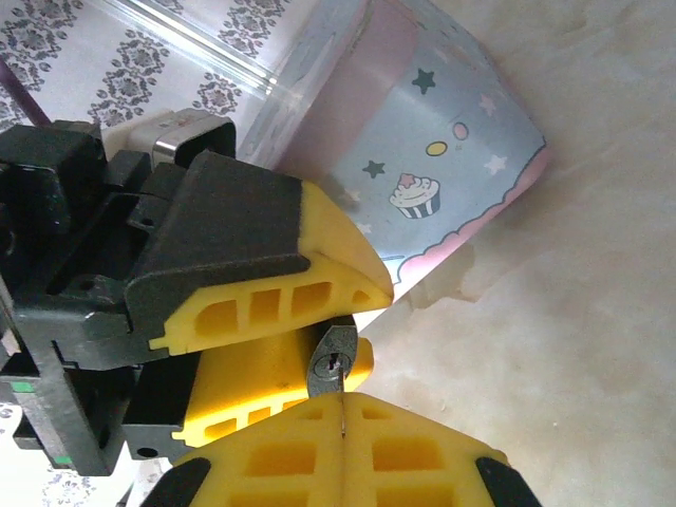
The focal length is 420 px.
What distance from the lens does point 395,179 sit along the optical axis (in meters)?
0.134

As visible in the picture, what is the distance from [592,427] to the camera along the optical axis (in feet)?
0.345

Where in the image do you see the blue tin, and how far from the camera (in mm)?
(444, 158), 127 mm

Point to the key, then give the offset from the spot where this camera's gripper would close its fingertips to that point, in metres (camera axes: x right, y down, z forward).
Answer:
(343, 426), offset (0.000, -0.005, -0.019)

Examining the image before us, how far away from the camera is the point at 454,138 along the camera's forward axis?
0.403 ft

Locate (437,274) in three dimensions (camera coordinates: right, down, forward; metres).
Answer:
(0.042, 0.007, 0.176)

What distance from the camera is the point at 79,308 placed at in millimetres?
81

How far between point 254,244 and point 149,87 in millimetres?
712

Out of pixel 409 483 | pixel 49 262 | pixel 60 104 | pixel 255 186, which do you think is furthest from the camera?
pixel 60 104

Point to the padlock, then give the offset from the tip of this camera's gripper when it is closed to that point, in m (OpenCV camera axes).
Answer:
(333, 362), offset (-0.002, -0.005, 0.027)

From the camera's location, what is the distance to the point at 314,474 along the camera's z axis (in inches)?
2.38

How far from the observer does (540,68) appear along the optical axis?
0.543ft

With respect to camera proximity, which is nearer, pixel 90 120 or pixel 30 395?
pixel 30 395

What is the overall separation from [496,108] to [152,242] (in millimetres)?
104

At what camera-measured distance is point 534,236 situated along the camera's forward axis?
140 mm

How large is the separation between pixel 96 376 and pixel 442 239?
115mm

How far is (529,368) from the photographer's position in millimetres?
126

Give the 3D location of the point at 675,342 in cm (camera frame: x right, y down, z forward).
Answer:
(7.9, 2.0, 9.6)

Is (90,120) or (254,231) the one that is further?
(90,120)

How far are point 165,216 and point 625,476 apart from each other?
0.407 feet
